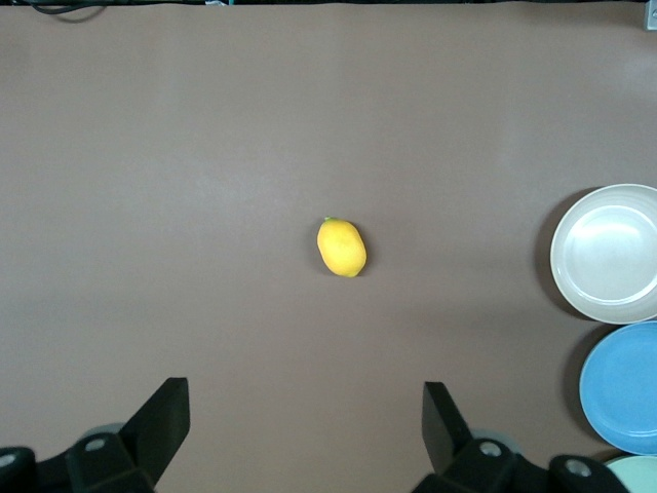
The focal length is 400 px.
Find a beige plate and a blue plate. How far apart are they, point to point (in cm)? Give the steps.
Beige plate: pixel (608, 254), depth ≈ 57.1 cm
Blue plate: pixel (622, 389), depth ≈ 58.5 cm
Offset in the image plane ≈ 20.4 cm
Depth offset = 58.5 - 57.1 = 1.4 cm
Straight-line distance = sqrt(offset in the image plane^2 + depth offset^2) = sqrt(20.4^2 + 1.4^2) = 20.4 cm
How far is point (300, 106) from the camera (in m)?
0.60
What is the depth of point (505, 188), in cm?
58.3
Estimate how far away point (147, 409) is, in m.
0.13
